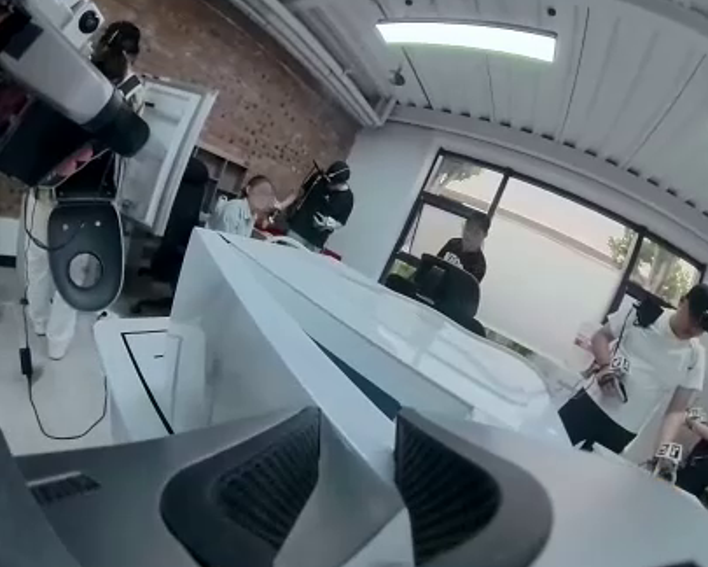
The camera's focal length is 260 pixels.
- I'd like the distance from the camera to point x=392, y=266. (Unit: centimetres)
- About 347.1 cm
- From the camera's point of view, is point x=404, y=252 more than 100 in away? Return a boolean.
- True
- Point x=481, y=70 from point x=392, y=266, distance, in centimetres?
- About 242.5 cm
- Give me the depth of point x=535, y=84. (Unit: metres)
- About 1.596 m
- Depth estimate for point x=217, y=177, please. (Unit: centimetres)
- About 221.5 cm
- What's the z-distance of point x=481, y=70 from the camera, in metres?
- About 1.786 m
